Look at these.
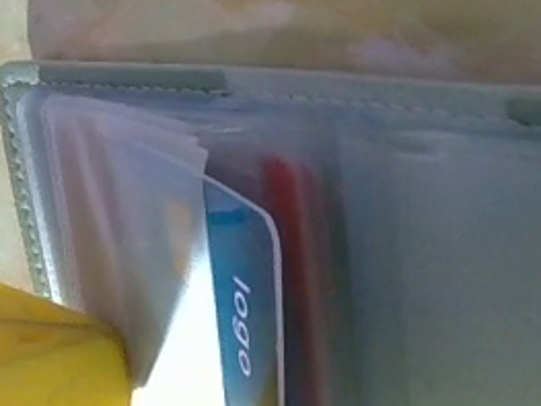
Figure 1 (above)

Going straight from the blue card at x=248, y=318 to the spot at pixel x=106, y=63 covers 54 mm.
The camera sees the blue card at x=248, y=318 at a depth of 97 mm.
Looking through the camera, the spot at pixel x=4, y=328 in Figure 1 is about 125 mm away.
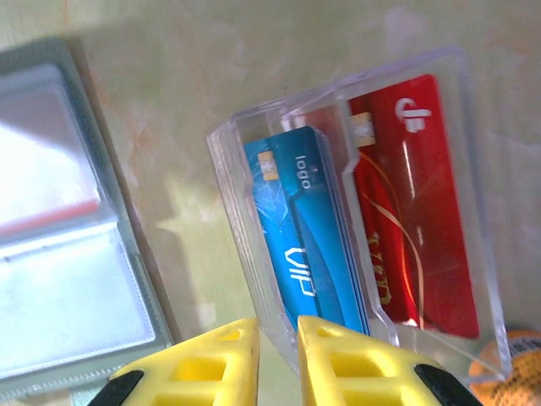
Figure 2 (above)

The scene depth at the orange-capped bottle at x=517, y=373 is 143 mm.
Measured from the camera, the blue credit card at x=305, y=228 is 121 mm away.
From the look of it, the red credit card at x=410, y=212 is 107 mm from the camera.
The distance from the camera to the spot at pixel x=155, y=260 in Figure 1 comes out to 124 mm.
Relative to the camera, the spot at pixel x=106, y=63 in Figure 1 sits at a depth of 129 mm.
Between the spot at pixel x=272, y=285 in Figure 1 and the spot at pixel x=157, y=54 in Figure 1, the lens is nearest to the spot at pixel x=272, y=285 in Figure 1.
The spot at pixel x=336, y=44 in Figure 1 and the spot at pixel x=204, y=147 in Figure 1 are 24 mm apart.
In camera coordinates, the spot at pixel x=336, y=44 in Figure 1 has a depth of 95 mm.
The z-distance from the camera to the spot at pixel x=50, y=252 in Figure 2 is 154 mm.
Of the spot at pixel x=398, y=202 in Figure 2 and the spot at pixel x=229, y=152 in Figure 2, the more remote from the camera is the spot at pixel x=229, y=152 in Figure 2.
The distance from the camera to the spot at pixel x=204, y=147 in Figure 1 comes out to 108 mm.
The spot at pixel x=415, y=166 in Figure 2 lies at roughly 101 mm from the camera.
